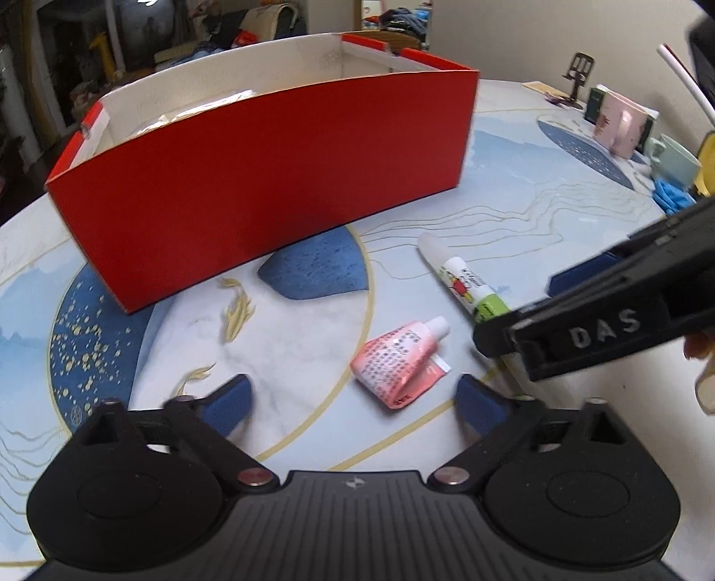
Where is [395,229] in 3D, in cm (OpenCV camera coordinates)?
(3.0, -4.8, 23.7)

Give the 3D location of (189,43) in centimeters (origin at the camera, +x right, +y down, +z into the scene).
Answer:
(-200.5, -308.6, 281.3)

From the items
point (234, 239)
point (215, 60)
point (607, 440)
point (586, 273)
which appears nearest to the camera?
point (607, 440)

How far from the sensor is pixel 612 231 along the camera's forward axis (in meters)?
0.249

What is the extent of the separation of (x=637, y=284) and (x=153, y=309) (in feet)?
0.796

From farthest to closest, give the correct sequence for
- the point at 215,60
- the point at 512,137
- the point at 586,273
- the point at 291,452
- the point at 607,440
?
the point at 512,137
the point at 215,60
the point at 586,273
the point at 291,452
the point at 607,440

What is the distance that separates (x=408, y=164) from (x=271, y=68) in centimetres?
21.3

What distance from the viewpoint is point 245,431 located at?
0.482 feet

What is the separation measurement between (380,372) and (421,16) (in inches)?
150.65

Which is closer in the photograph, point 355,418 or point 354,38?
point 355,418

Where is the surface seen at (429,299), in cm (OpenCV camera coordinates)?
(4.5, 0.1, 19.7)

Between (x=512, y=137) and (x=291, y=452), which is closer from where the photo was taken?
(x=291, y=452)

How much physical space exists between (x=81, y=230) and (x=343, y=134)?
6.19 inches

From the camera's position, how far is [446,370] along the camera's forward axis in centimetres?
16.7

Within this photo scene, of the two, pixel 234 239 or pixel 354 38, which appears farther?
pixel 354 38

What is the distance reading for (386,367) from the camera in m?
0.144

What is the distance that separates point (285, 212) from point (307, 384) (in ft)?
0.348

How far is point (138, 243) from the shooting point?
15.8cm

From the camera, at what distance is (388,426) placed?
150 mm

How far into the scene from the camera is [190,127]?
0.422ft

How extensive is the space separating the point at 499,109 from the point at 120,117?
0.517m

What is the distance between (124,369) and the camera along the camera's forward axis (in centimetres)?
16.4

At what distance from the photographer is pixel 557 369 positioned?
0.087 m
